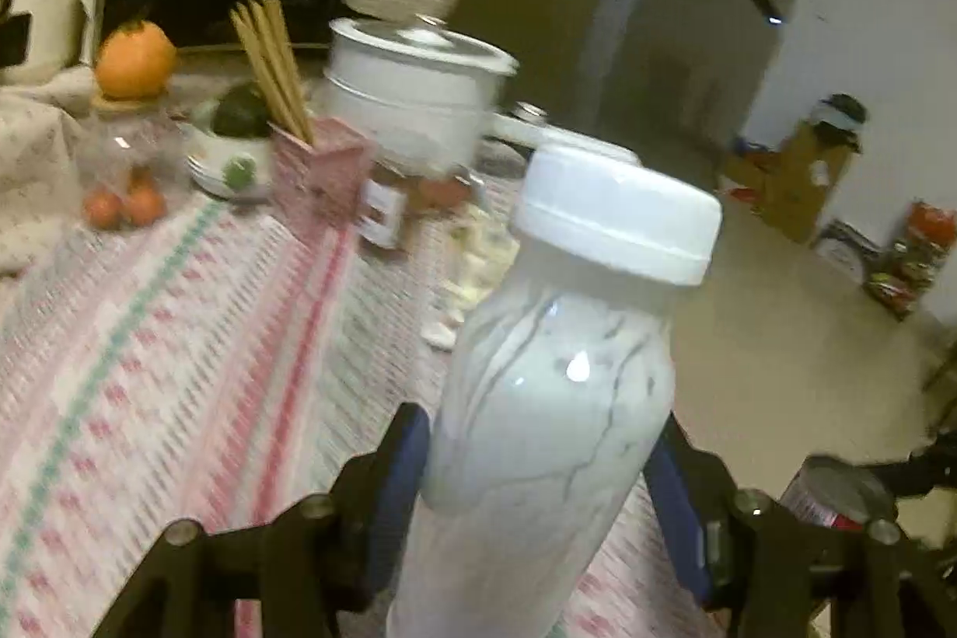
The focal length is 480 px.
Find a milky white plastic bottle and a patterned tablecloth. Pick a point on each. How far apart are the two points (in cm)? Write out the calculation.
Milky white plastic bottle: at (552, 427), depth ≈ 8.0 cm
Patterned tablecloth: at (124, 396), depth ≈ 22.0 cm
Difference across the image ≈ 26.9 cm
Depth difference = 22.0 − 8.0 = 14.0 cm
Total distance = √(difference across the image² + depth difference²) = √(26.9² + 14.0²) = 30.3 cm
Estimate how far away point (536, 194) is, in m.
0.09
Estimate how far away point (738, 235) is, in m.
1.99
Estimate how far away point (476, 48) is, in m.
0.56
